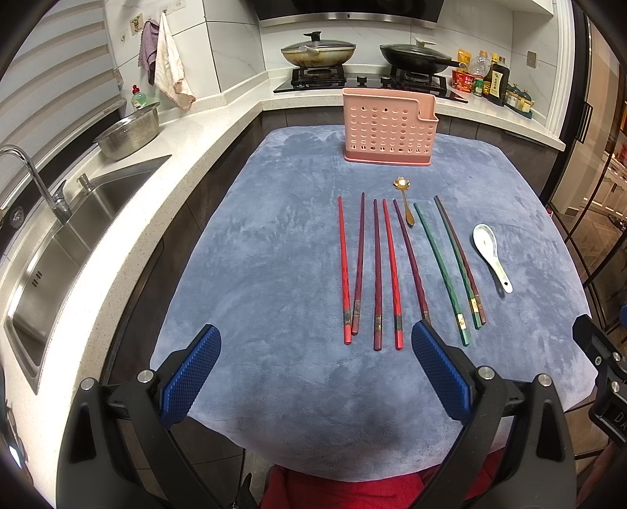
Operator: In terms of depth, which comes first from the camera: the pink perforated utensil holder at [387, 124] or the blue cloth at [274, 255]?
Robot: Going with the blue cloth.
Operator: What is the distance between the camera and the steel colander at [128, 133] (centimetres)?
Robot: It's 51.1 cm away.
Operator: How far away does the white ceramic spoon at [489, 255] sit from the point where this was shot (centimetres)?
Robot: Approximately 28.6 cm.
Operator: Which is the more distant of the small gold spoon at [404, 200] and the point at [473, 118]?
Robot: The point at [473, 118] is further away.
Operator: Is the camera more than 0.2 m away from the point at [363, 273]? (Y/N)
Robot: Y
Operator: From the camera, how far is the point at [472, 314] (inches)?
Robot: 9.6 in.
